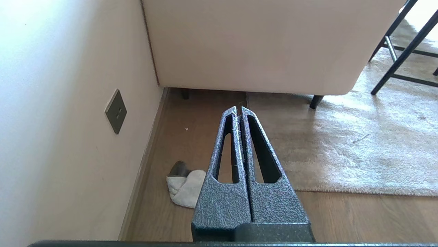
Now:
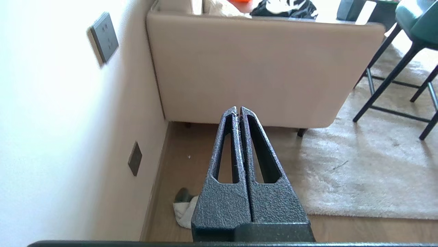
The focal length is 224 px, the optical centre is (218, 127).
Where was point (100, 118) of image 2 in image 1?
[53, 19]
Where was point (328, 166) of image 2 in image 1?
[347, 139]
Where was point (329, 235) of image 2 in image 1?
[353, 214]
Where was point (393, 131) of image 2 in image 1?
[417, 104]
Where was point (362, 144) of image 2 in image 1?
[384, 117]
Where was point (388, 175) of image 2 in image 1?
[417, 150]
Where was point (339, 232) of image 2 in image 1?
[365, 211]
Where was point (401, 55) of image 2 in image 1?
[417, 30]
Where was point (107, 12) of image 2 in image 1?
out of view
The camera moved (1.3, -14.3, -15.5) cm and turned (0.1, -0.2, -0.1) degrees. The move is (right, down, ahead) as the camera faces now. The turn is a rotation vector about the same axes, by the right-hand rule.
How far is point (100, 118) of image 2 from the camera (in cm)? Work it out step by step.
In image 1: (53, 19)
Lens distortion: small
Corrected for the turn = (53, 19) rotated by (-0.1, 0.2, 0.1) degrees = (55, 19)
Shift in y = 19 − 118 = -99 px
Pixels from centre = 19 − 127 = -108 px
Depth = (focal length × move down − pixels from centre × move ahead) ÷ shift = (224 × (-14.3) − (-108) × (-15.5)) ÷ (-99) = (-3203.2 − 1674) ÷ (-99) = -4877.2 ÷ (-99) = 49.3 cm
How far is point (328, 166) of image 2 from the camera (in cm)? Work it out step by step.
In image 1: (347, 139)
Lens distortion: small
Corrected for the turn = (347, 139) rotated by (-0.1, 0.2, 0.1) degrees = (348, 140)
Shift in y = 140 − 166 = -26 px
Pixels from centre = 140 − 127 = 13 px
Depth = (focal length × move down − pixels from centre × move ahead) ÷ shift = (224 × (-14.3) − 13 × (-15.5)) ÷ (-26) = (-3203.2 − (-201.5)) ÷ (-26) = -3001.7 ÷ (-26) = 115.4 cm
